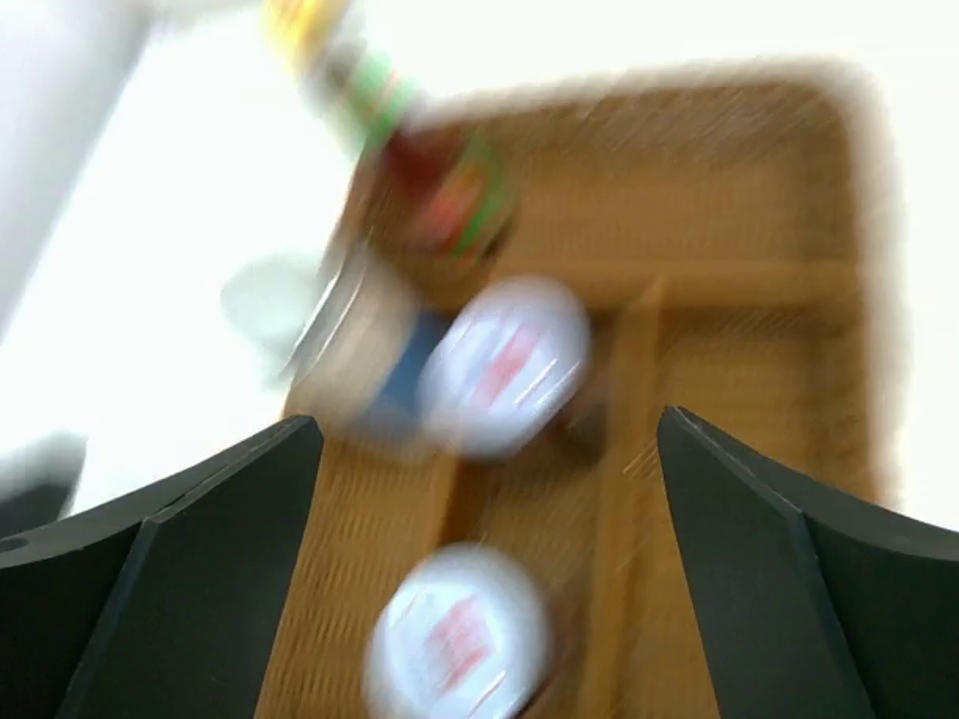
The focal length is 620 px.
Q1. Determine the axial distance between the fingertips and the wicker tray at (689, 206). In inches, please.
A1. 8 inches

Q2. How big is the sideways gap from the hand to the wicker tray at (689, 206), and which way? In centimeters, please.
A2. right: 11 centimeters

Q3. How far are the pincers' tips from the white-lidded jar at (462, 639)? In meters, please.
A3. 0.11 meters

